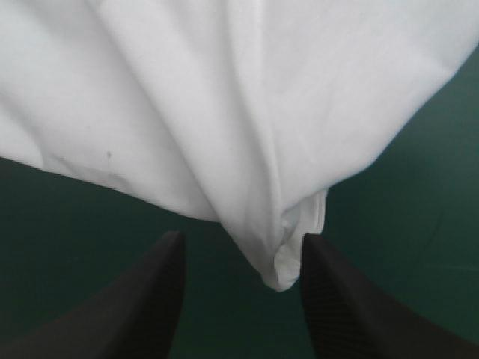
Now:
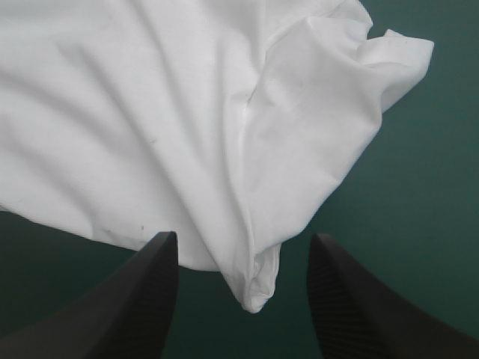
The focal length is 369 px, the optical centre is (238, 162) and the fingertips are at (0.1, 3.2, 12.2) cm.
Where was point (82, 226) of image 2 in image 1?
[25, 150]
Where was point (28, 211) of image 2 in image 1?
out of view
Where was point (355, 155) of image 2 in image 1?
out of view
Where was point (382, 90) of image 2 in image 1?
out of view
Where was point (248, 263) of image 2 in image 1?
[270, 224]
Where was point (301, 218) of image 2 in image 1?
[370, 146]
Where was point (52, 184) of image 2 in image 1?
out of view
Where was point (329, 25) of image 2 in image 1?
out of view
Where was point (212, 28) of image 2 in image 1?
out of view
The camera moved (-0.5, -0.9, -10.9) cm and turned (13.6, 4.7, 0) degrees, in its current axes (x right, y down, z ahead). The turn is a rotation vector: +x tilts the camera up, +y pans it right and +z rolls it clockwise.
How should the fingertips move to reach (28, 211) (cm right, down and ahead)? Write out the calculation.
In image 1: out of view, so can't triangulate
Depth: about 26.7 cm
Right of the camera: about -15.0 cm
Down from the camera: about 3.5 cm
From the fingertips = (right, down, depth) - fingertips = (-15.0, 3.5, 26.7) - (0.1, 3.2, 12.2) = (-15.1, 0.3, 14.5) cm
Between the fingers? no
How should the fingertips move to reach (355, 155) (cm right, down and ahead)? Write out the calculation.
In image 1: out of view, so can't triangulate
Depth: about 24.4 cm
Right of the camera = (x - centre x) * depth / focal length = (355 - 238) * 24.4 / 369 = 7.7 cm
Down from the camera = (y - centre y) * depth / focal length = (155 - 162) * 24.4 / 369 = -0.5 cm
From the fingertips = (right, down, depth) - fingertips = (7.7, -0.5, 24.4) - (0.1, 3.2, 12.2) = (7.6, -3.7, 12.2) cm
Between the fingers? no
